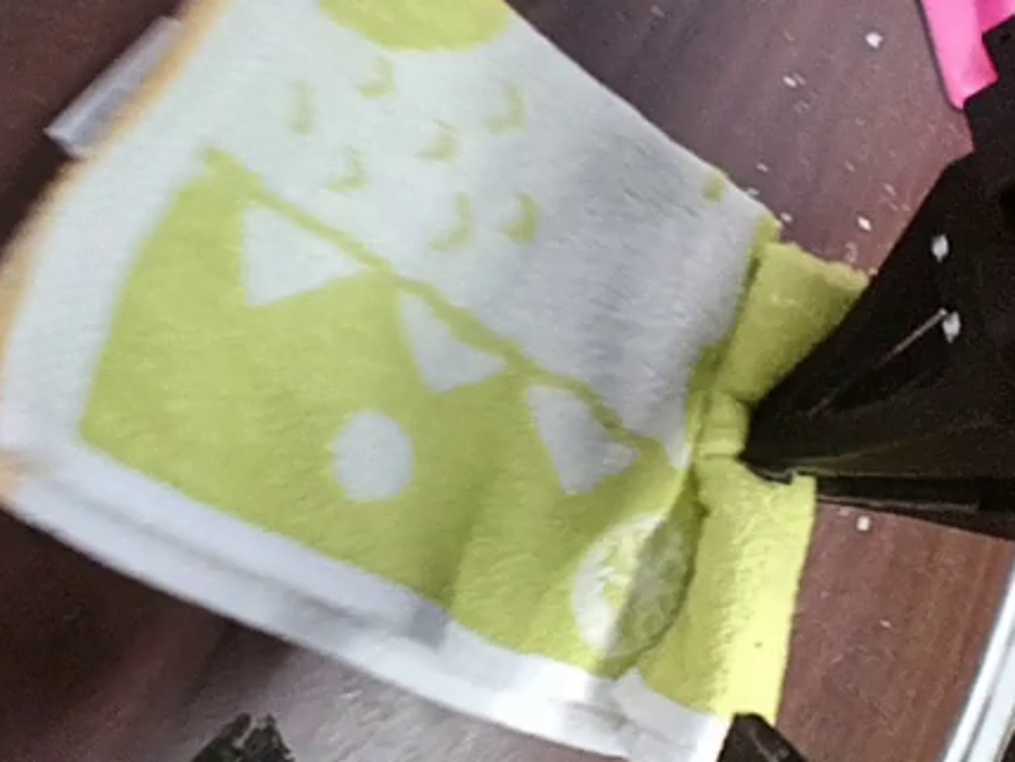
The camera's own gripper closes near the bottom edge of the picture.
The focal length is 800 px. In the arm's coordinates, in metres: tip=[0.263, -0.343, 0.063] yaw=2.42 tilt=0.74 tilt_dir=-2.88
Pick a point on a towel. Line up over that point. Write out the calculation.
Towel: at (384, 349)
Spot straight below the gripper: (367, 669)
Gap right in the image ≈ 0.001 m
Gap up in the image ≈ 0.061 m
Image right, in the arm's axes = (cos(yaw), sin(yaw)) = (cos(2.42), sin(2.42)) = (-0.751, 0.661)
Image up, in the arm's axes = (-sin(yaw), cos(yaw)) = (-0.661, -0.751)
Move = gap right × image right + gap up × image up = 0.001 × (-0.751, 0.661) + 0.061 × (-0.661, -0.751) = (-0.041, -0.045) m
Goal = tip + move = (0.263, -0.343) + (-0.041, -0.045) = (0.222, -0.388) m
Length of the move = √((-0.041)² + (-0.045)²) = 0.061 m
Lined up before moving (within 0.02 m)? 0.061 ≥ 0.02, so no
